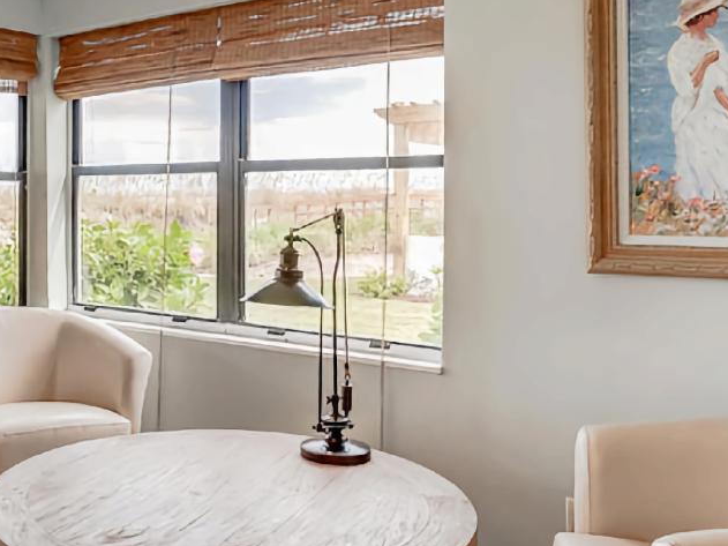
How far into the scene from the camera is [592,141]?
2.83m

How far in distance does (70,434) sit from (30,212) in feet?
5.05

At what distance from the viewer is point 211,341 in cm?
371

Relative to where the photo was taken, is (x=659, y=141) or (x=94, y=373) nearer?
(x=659, y=141)

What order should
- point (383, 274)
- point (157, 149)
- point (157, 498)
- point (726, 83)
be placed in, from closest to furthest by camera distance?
point (157, 498)
point (726, 83)
point (383, 274)
point (157, 149)

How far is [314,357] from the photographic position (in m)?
3.41

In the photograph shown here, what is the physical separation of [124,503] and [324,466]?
63 cm

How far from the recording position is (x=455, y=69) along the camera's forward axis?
3.10m

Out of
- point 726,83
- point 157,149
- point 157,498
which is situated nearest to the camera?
point 157,498

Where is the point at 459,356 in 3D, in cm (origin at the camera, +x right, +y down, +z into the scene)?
(31, 28, 311)

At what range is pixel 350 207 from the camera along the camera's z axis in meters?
3.51

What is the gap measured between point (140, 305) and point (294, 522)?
2.31 metres

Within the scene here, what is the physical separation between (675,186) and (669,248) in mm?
179

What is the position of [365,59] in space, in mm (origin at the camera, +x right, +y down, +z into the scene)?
(-8, -791, 3335)

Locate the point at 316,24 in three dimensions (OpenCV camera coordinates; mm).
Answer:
(-192, -958, 3441)

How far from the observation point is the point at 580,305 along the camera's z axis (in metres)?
2.90

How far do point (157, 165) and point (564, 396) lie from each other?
7.01 ft

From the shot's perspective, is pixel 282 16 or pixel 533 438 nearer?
pixel 533 438

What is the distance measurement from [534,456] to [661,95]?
116 centimetres

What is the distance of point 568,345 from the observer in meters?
2.93

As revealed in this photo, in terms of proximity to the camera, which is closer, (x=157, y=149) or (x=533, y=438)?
(x=533, y=438)

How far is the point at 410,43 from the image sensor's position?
10.6 feet

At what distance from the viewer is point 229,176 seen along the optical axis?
386cm
